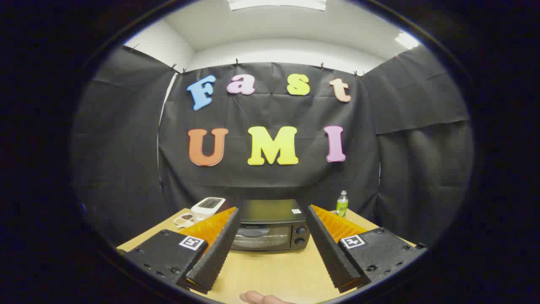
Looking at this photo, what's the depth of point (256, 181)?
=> ~875mm
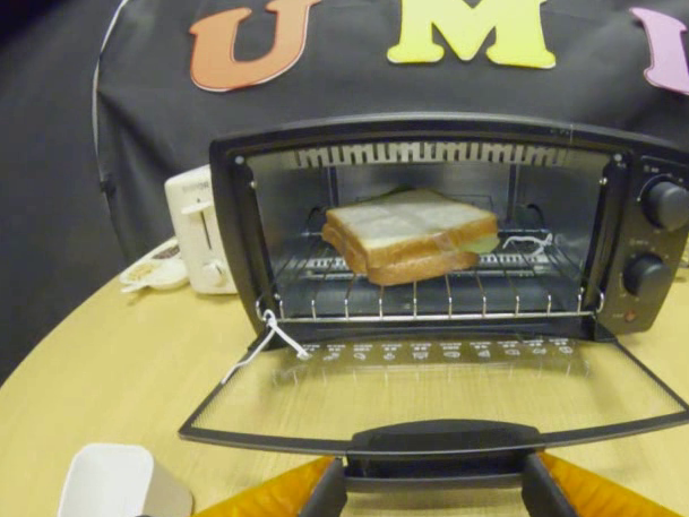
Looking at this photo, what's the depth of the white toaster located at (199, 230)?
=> ~366mm
